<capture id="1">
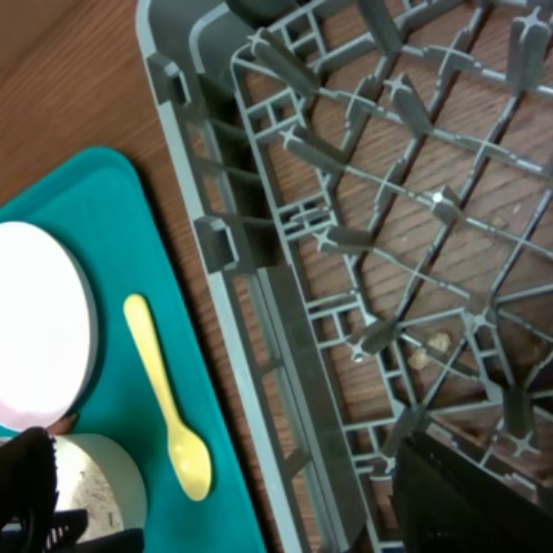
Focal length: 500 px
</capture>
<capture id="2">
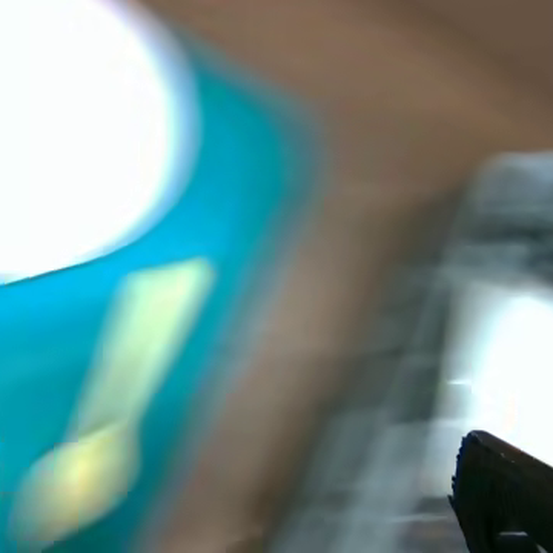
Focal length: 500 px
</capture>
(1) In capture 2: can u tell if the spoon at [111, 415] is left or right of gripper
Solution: left
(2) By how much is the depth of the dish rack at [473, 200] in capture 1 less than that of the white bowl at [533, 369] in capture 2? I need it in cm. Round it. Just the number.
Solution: 5
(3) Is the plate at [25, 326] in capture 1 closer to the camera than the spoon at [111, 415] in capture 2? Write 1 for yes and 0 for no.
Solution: 0
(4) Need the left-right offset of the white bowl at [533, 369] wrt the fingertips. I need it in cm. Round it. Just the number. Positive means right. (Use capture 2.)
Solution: 21
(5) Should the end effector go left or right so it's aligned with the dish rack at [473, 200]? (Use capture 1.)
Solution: right
